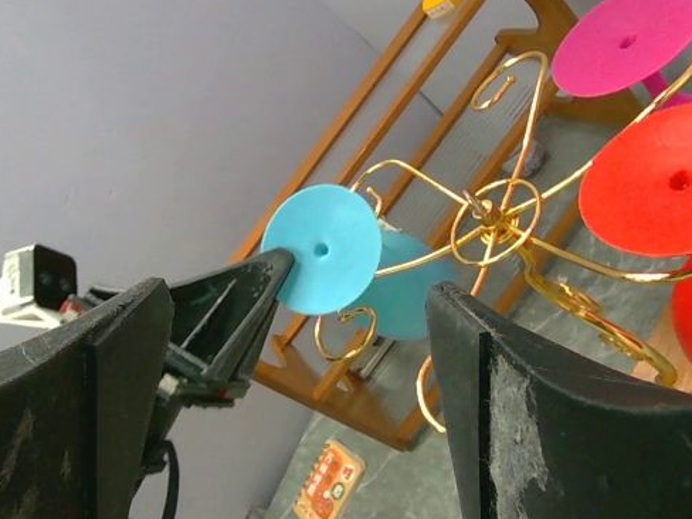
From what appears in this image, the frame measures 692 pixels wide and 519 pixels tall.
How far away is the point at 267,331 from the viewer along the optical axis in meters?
0.331

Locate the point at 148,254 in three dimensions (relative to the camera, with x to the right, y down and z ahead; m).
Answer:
(-0.266, -0.007, 0.737)

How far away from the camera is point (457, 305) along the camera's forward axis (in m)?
0.124

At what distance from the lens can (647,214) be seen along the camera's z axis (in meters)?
0.222

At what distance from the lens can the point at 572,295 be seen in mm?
361

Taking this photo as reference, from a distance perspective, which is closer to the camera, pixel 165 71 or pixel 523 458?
pixel 523 458

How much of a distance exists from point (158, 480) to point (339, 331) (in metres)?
0.340

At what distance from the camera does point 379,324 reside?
0.416 m

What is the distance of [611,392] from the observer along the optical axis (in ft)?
0.253

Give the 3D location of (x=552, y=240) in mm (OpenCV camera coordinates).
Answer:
(243, -23, 667)

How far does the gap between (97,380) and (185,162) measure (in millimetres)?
692

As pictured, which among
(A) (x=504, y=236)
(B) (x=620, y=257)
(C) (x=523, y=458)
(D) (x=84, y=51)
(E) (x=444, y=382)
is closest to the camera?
(C) (x=523, y=458)

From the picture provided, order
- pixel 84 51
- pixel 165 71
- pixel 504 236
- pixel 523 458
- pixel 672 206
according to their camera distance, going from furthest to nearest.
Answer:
1. pixel 165 71
2. pixel 84 51
3. pixel 504 236
4. pixel 672 206
5. pixel 523 458

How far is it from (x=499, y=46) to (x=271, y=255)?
0.508 metres

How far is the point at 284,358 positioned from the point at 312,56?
466 millimetres

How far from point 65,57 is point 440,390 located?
0.697m

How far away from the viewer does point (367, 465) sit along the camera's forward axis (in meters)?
0.730

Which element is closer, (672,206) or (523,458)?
(523,458)

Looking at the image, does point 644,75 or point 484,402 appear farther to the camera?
point 644,75

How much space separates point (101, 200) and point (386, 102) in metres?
0.386

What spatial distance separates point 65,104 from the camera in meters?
0.663

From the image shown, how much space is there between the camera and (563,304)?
37.9cm

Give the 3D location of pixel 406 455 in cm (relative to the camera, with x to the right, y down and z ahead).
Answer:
(7.2, 23.7, 69.4)
